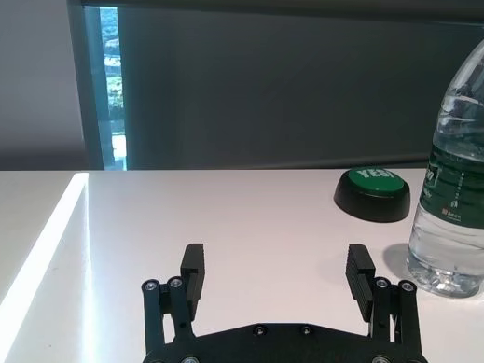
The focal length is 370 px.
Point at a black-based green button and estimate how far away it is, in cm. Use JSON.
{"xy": [370, 193], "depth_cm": 39.9}
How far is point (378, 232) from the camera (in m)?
0.39
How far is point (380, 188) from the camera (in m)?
0.40
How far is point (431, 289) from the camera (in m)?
0.30
